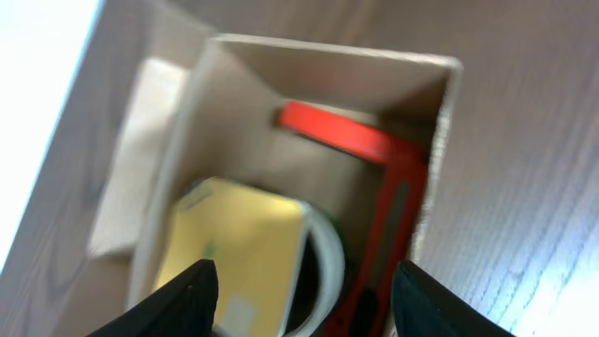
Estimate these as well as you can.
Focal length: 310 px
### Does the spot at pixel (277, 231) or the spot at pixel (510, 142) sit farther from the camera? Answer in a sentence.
Of the two, the spot at pixel (277, 231) and the spot at pixel (510, 142), the farther is the spot at pixel (510, 142).

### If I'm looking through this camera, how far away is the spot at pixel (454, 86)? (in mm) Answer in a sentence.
Looking through the camera, the spot at pixel (454, 86) is about 226 millimeters away.

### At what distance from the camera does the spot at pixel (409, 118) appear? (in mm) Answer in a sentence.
The camera sees the spot at pixel (409, 118) at a depth of 217 millimeters.

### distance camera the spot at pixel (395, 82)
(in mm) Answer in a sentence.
The camera is separated from the spot at pixel (395, 82) by 169 millimeters.

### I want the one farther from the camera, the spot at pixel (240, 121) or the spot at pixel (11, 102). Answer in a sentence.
Of the spot at pixel (240, 121) and the spot at pixel (11, 102), the more remote from the camera is the spot at pixel (11, 102).

